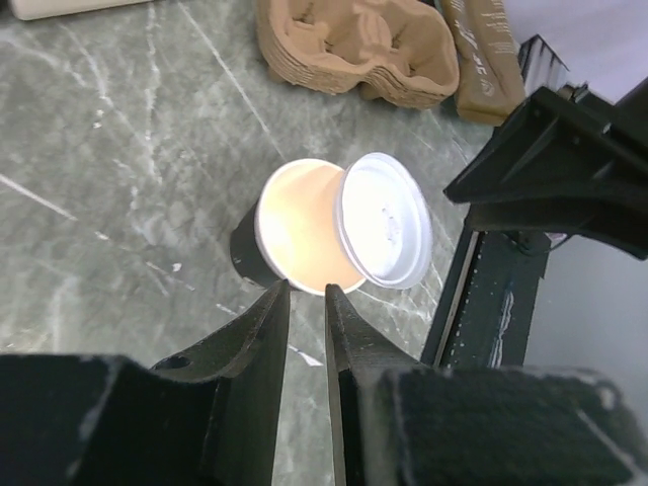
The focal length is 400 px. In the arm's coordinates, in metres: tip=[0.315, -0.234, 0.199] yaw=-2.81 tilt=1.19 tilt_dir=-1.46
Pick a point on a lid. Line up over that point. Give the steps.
Lid: at (384, 233)
Going straight down, the gripper lands at: (201, 320)
Error right in the image: about 0.092 m
Error up in the image: about 0.056 m
Image right, in the arm's axes = (cos(yaw), sin(yaw)) = (cos(-2.81), sin(-2.81)) = (-0.946, -0.326)
Image up, in the arm's axes = (-sin(yaw), cos(yaw)) = (0.326, -0.946)
Move = error right * image right + error up * image up = 0.092 * (-0.946, -0.326) + 0.056 * (0.326, -0.946) = (-0.069, -0.083) m
New position = tip + move = (0.315, -0.234) + (-0.069, -0.083) = (0.246, -0.317) m
Distance to move = sqrt((-0.069)^2 + (-0.083)^2) = 0.108 m
Lined up before moving (within 0.02 m)? 0.108 >= 0.02, so no
